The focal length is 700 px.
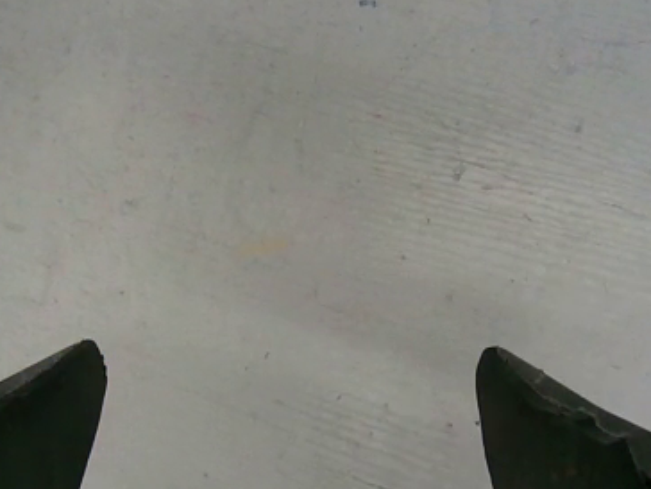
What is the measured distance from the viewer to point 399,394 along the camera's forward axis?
0.908ft

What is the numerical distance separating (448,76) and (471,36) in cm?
1.7

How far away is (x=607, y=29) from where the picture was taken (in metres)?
0.266

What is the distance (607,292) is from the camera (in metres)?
0.262

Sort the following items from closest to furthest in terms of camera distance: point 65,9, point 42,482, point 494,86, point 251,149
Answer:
1. point 42,482
2. point 494,86
3. point 251,149
4. point 65,9

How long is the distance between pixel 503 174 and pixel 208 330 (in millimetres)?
136

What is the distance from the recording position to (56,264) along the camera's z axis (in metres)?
0.313

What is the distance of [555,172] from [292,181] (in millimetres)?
103

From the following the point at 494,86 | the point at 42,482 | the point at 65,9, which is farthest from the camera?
the point at 65,9

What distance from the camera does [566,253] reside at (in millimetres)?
265

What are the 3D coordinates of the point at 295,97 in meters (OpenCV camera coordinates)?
(-0.012, -0.060, 0.291)

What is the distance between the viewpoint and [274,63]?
0.964 ft

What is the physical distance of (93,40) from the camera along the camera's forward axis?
31.3 centimetres

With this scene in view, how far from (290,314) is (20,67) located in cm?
16.9

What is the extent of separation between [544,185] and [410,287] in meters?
0.064

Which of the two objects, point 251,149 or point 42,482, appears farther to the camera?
point 251,149

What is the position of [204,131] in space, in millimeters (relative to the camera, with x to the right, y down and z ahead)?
(-51, -47, 300)

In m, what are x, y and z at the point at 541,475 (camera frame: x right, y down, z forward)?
(0.033, 0.036, 0.107)

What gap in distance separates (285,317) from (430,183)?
8.0 cm

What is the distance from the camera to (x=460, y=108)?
0.907ft

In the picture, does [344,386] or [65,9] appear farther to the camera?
[65,9]

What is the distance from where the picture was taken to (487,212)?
27.3 cm

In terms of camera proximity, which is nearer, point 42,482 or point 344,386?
point 42,482
